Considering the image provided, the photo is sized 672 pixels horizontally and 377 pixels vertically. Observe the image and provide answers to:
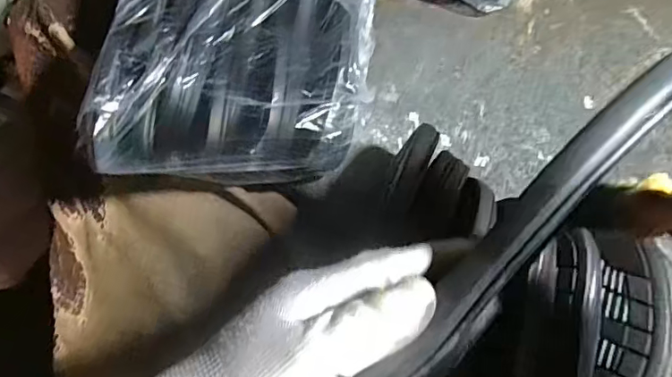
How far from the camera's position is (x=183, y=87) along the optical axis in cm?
39.3

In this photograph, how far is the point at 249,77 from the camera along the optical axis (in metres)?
0.409

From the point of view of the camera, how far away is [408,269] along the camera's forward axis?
0.247 meters

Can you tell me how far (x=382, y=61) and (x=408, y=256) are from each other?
0.338 meters

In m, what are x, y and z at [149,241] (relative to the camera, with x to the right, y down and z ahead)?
(-0.185, 0.053, 0.485)

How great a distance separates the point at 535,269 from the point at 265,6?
0.989ft

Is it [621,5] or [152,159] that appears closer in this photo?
[152,159]

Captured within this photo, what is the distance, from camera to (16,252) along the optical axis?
0.934m

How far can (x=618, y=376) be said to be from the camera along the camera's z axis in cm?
36.0

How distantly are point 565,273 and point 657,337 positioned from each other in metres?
0.059

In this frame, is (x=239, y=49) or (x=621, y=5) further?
(x=621, y=5)

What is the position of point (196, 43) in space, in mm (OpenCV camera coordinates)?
(-117, -122, 407)

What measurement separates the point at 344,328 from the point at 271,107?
22.8 centimetres

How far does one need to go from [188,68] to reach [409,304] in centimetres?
27.4

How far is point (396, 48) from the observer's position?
55.7 centimetres

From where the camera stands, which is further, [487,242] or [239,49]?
[239,49]

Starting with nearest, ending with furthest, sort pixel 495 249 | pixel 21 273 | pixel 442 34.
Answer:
pixel 495 249 < pixel 442 34 < pixel 21 273

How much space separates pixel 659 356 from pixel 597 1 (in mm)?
430

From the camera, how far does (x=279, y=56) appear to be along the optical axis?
0.415m

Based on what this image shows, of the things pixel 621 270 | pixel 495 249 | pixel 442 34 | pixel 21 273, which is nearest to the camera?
pixel 495 249

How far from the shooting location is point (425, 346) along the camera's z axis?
22.6 cm

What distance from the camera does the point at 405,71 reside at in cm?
54.3

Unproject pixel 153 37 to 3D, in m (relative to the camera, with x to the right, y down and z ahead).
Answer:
(-0.160, -0.133, 0.419)
